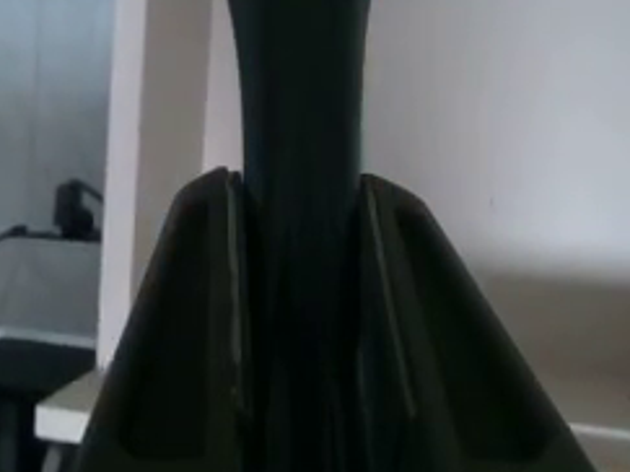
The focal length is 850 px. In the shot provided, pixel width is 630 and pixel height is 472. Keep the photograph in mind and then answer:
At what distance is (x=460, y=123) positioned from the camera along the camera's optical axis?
0.542 meters

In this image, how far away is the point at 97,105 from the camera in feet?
3.099

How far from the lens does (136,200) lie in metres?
0.443

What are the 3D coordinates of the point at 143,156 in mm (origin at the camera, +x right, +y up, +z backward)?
(-93, 43, -450)

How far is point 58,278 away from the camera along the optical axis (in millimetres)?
736

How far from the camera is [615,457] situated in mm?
412

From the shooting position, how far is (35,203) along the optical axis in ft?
3.208

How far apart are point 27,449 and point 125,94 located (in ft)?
1.600

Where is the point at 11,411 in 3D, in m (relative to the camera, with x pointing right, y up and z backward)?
(-0.288, -0.166, -0.775)

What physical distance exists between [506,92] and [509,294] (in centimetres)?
12.9

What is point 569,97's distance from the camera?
0.528 m

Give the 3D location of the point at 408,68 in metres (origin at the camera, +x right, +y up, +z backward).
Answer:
(0.058, 0.106, -0.540)

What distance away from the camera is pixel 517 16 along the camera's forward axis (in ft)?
1.719

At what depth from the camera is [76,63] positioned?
3.079ft
